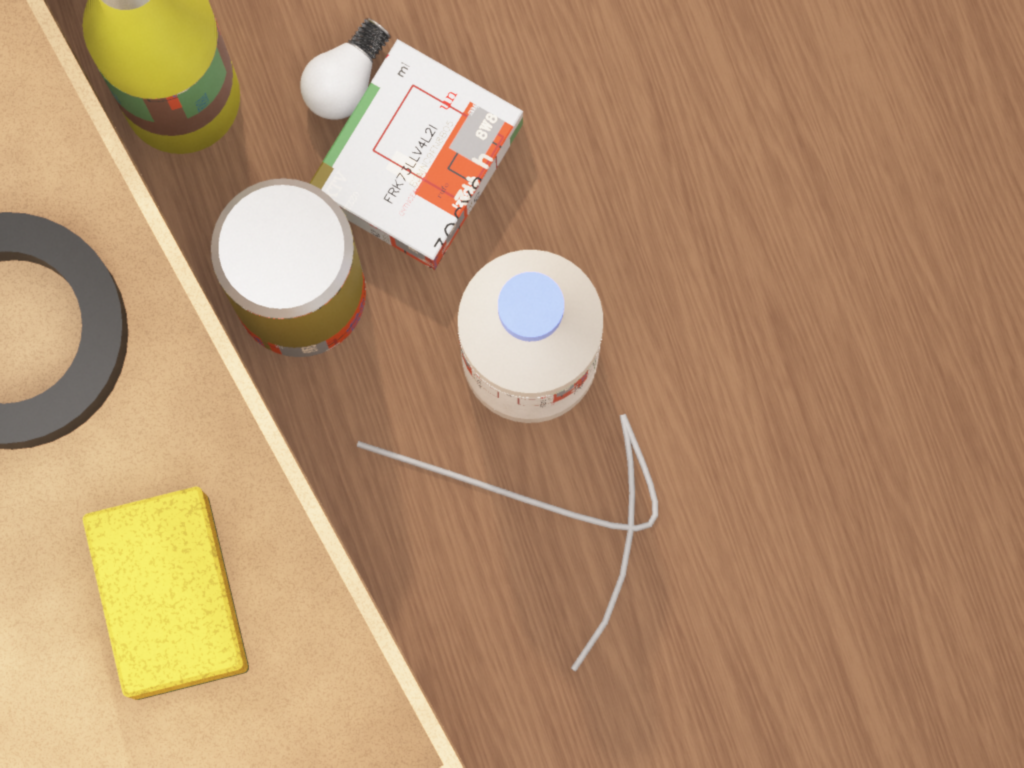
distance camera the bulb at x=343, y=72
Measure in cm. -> 148 centimetres.
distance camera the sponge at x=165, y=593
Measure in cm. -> 144 centimetres.
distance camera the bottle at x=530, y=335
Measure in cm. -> 135 centimetres.
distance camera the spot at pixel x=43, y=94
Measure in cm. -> 151 centimetres.
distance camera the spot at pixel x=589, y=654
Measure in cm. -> 147 centimetres.
